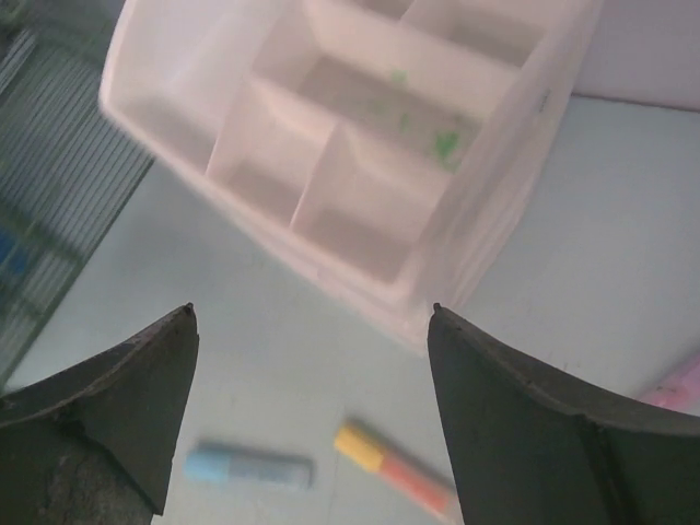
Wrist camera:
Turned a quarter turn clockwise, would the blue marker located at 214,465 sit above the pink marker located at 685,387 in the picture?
yes

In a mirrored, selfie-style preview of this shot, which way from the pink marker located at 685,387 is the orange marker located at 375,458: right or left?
right

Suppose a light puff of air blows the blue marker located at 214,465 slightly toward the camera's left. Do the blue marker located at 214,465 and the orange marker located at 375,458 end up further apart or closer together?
further apart

